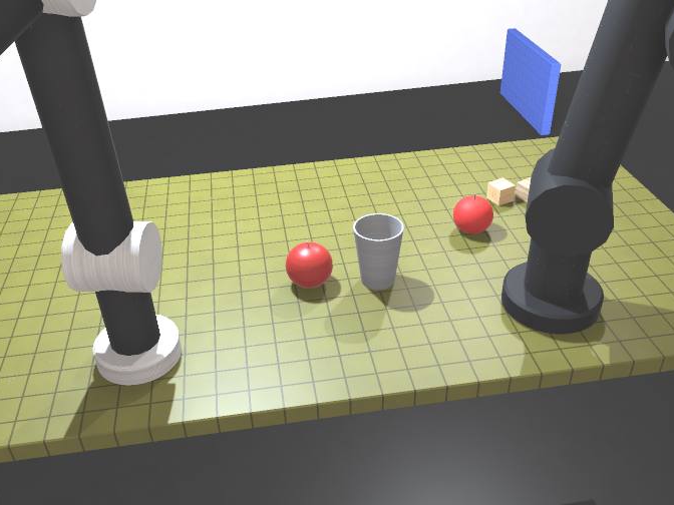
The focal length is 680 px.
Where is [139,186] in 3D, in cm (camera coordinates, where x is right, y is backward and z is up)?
(-40.2, -137.9, 13.4)

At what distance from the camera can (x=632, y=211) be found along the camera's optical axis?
1.248 meters

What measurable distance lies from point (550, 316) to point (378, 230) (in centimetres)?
29.0

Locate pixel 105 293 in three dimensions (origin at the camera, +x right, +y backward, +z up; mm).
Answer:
(-294, -859, -52)

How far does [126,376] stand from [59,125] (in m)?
0.357

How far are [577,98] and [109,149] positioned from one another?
561 mm

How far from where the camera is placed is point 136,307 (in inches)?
34.72

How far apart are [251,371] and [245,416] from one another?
78 mm

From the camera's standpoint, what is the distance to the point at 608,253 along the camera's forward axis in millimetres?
1146

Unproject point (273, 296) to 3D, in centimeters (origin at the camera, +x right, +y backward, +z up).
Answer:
(-10.1, -107.4, -6.9)

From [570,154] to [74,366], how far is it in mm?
728

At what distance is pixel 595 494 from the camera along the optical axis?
5.547 feet

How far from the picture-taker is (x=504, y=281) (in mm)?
1037

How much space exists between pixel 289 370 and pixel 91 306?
1.162 feet

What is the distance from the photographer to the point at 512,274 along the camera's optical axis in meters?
1.047

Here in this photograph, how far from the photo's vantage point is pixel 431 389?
2.970 feet

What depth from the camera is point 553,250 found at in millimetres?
920

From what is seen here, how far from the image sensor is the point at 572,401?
76.35 inches
